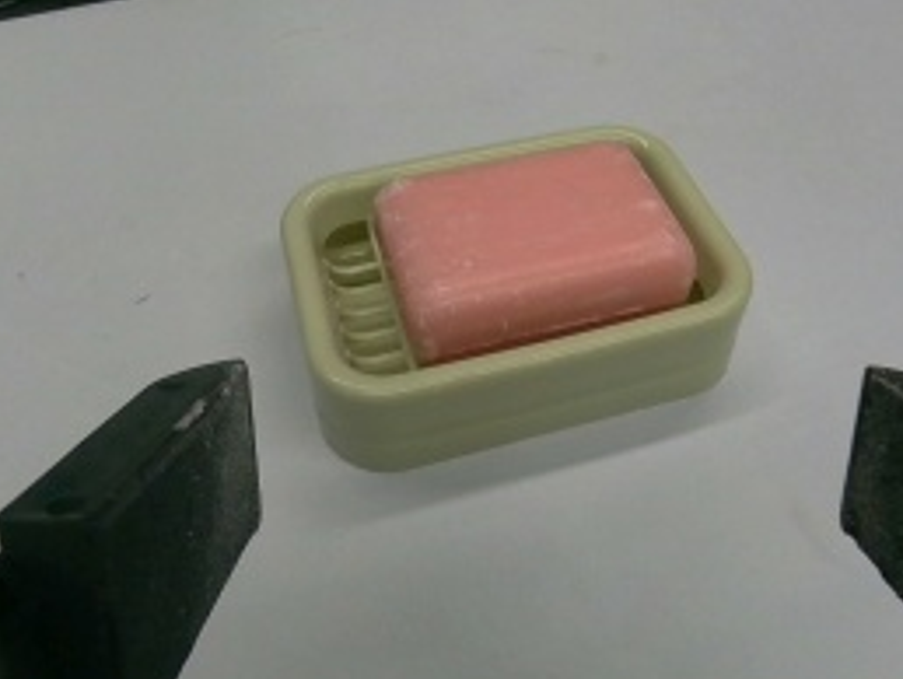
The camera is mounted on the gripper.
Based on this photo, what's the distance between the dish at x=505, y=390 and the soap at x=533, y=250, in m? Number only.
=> 0.036
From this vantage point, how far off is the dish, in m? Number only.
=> 0.192
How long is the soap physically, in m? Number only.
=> 0.075
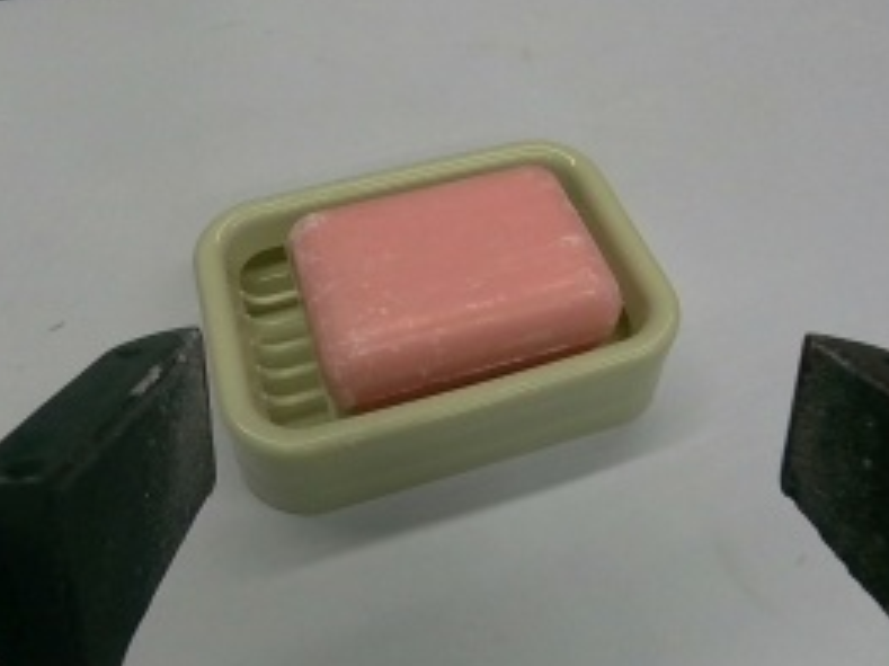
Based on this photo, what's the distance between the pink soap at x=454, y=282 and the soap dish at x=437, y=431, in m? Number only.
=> 0.037
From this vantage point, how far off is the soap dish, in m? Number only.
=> 0.180
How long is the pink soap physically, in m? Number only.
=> 0.075
